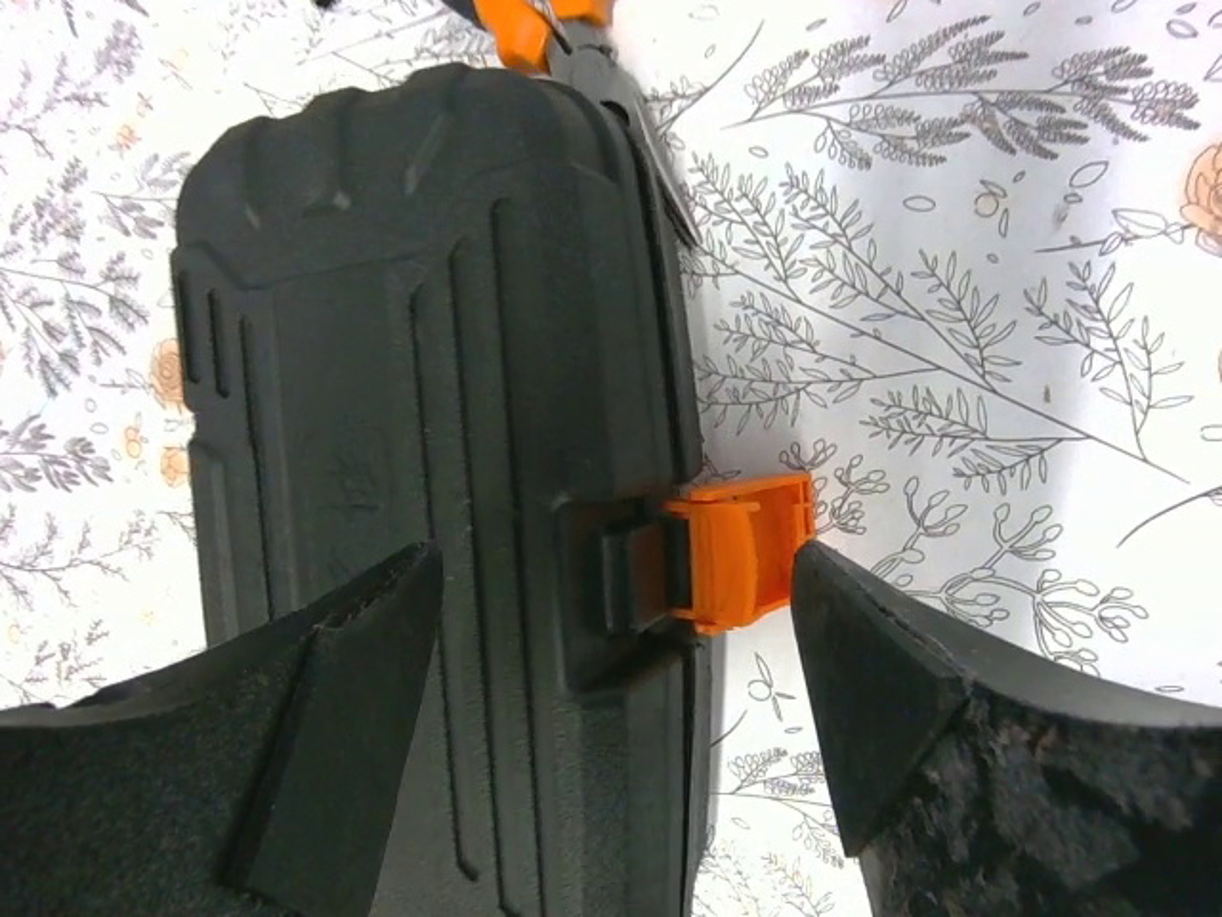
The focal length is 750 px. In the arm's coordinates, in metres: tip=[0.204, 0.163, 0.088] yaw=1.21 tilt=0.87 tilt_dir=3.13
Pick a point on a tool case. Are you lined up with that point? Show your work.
Tool case: pixel (430, 304)
Going straight down, the gripper lands at: (661, 539)
Gap right in the image ≈ -0.051 m
Gap up in the image ≈ 0.055 m
Image right, in the arm's axes = (cos(yaw), sin(yaw)) = (cos(1.21), sin(1.21)) = (0.353, 0.936)
Image up, in the arm's axes = (-sin(yaw), cos(yaw)) = (-0.936, 0.353)
Move = gap right · image right + gap up · image up = -0.051 · (0.353, 0.936) + 0.055 · (-0.936, 0.353) = (-0.069, -0.028) m
Goal = tip + move = (0.204, 0.163) + (-0.069, -0.028) = (0.135, 0.135) m
Length of the move = √((-0.069)² + (-0.028)²) = 0.074 m
Lined up (within 0.02 m)? 0.074 ≥ 0.02, so no
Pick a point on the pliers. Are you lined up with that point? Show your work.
Pliers: pixel (558, 39)
Going straight down, the gripper lands at: (661, 539)
Gap right in the image ≈ -0.046 m
Gap up in the image ≈ 0.140 m
Image right, in the arm's axes = (cos(yaw), sin(yaw)) = (cos(1.21), sin(1.21)) = (0.353, 0.936)
Image up, in the arm's axes = (-sin(yaw), cos(yaw)) = (-0.936, 0.353)
Move = gap right · image right + gap up · image up = -0.046 · (0.353, 0.936) + 0.140 · (-0.936, 0.353) = (-0.147, 0.006) m
Goal = tip + move = (0.204, 0.163) + (-0.147, 0.006) = (0.057, 0.169) m
Length of the move = √((-0.147)² + 0.006²) = 0.147 m
Lined up (within 0.02 m)? 0.147 ≥ 0.02, so no
